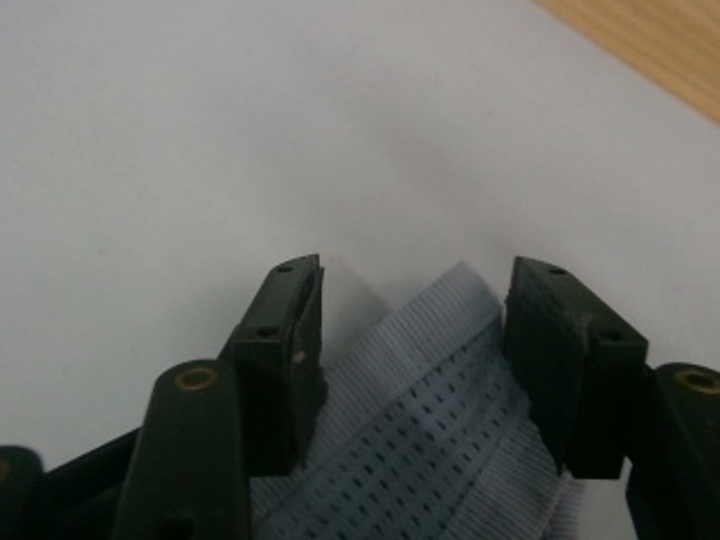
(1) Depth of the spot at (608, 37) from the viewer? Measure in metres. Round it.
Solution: 0.18 meters
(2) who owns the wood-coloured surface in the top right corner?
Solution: Can't tell who owns it from the photo.
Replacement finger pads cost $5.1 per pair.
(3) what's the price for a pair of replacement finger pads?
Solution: $5.1 per pair
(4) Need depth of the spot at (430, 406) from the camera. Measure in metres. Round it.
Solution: 0.09 meters
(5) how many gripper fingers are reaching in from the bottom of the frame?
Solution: There are two gripper fingers.
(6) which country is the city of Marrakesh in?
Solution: Morocco
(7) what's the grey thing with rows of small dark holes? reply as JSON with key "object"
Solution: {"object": "piece of fabric"}
